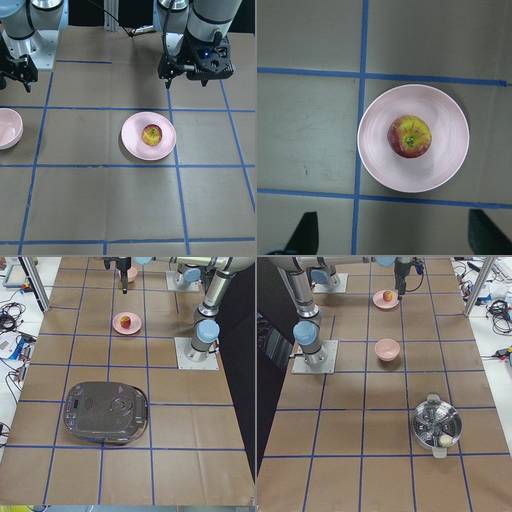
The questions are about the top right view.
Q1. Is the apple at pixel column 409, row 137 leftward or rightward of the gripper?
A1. The answer is right.

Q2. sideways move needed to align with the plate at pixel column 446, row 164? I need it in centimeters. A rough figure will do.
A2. It's 13 centimeters to the right.

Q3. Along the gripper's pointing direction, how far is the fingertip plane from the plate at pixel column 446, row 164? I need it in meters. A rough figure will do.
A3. Still 0.30 meters.

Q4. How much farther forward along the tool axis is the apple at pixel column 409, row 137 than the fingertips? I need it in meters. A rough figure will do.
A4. Around 0.24 meters forward.

